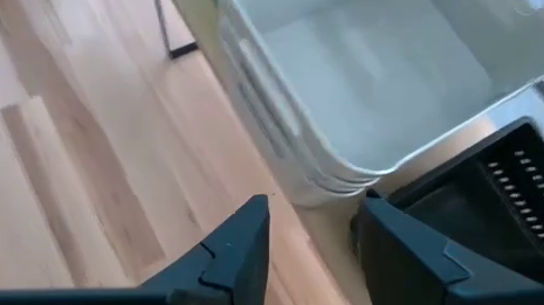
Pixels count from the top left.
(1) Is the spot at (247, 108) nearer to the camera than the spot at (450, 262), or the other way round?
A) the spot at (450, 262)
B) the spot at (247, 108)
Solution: A
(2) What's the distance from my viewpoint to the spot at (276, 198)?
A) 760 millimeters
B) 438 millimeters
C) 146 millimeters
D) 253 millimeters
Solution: B
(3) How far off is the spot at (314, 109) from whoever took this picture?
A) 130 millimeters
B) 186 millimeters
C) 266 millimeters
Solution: C
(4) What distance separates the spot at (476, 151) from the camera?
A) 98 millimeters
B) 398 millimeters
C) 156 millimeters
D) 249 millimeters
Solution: D
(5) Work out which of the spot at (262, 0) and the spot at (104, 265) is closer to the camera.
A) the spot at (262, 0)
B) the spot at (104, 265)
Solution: A
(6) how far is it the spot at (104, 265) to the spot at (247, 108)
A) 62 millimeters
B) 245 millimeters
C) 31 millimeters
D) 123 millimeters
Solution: B
